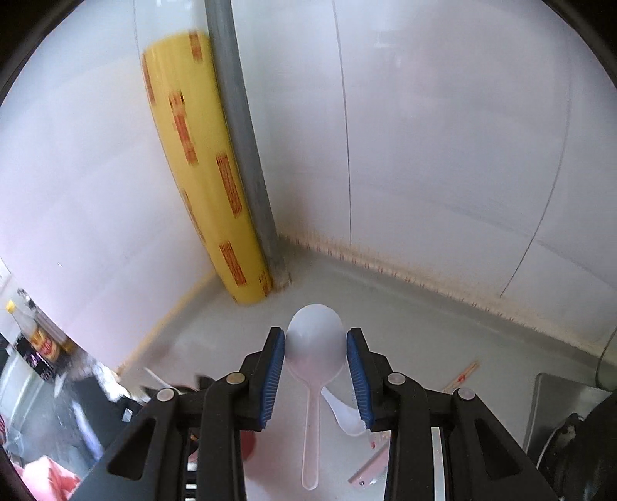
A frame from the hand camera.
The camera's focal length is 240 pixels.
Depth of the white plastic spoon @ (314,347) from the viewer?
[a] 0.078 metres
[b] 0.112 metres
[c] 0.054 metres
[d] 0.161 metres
[b]
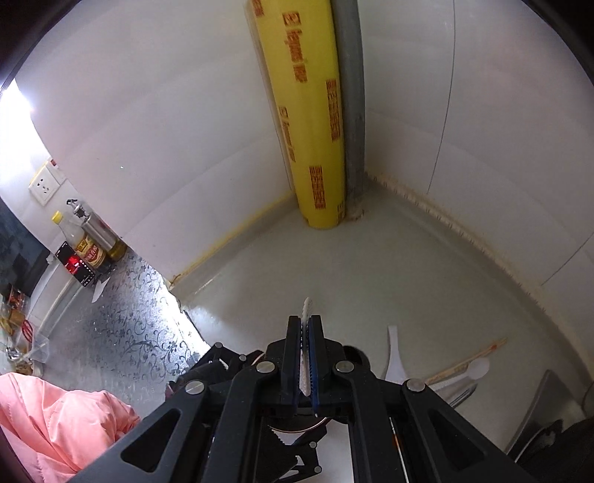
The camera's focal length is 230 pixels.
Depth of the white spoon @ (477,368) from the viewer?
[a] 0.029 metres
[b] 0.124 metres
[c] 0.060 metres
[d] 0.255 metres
[d]
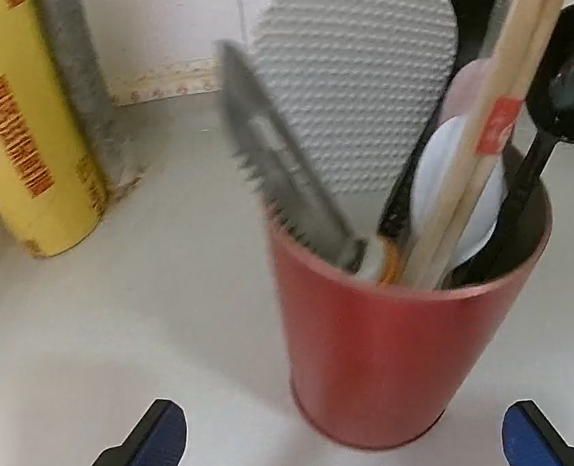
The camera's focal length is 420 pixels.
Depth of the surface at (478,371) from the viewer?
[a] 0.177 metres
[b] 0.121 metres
[a]
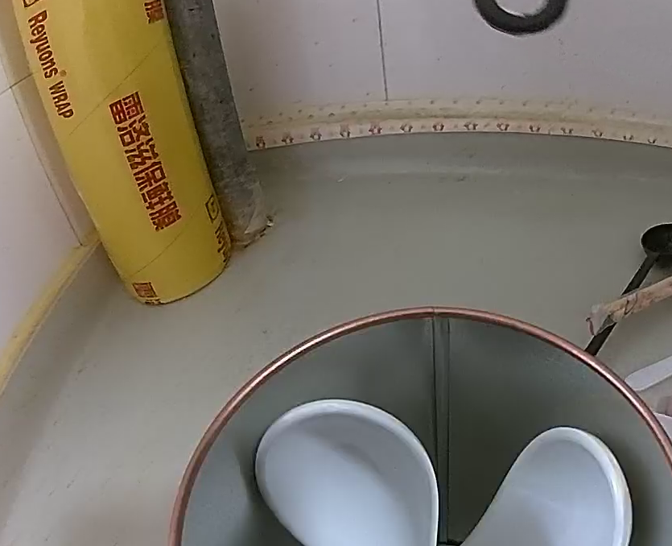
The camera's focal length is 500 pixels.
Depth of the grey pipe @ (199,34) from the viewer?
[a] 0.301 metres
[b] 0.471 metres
[a]
